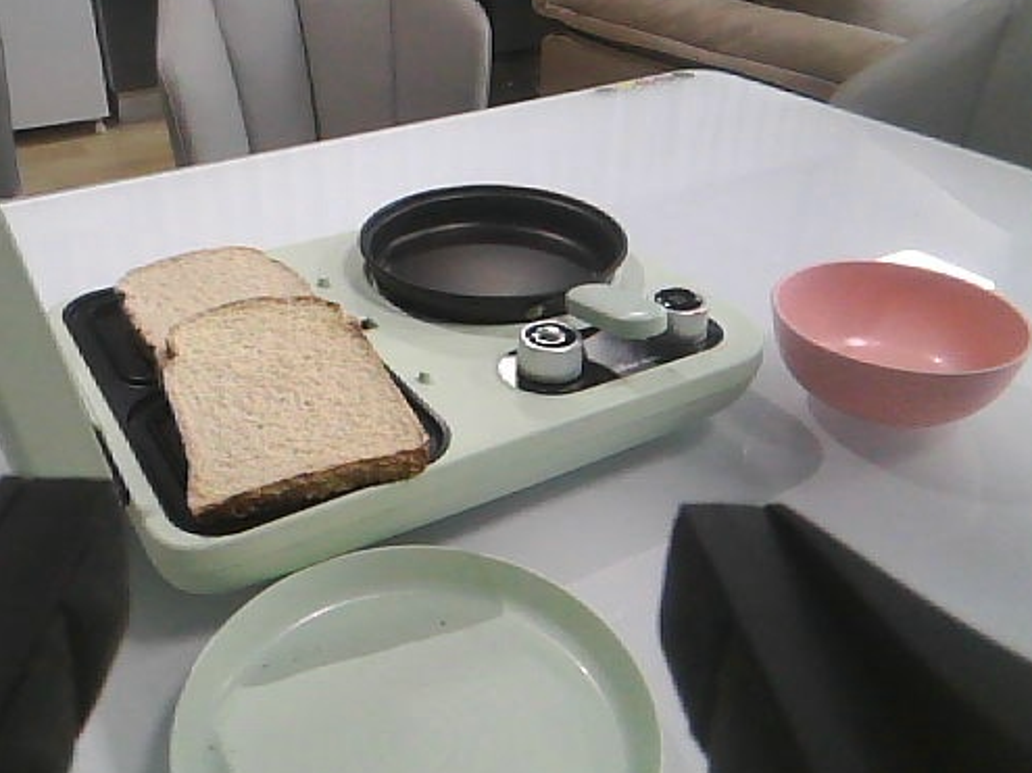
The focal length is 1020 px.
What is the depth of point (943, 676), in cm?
7.2
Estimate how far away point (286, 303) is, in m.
0.533
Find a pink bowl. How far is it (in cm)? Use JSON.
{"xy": [899, 344], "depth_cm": 62.3}
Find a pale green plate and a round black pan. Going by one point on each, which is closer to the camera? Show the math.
Pale green plate: at (411, 705), depth ≈ 41.3 cm
Round black pan: at (459, 253), depth ≈ 66.4 cm
Comparison: 41.3 < 66.4
Closer: pale green plate
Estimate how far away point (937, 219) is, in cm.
82.8
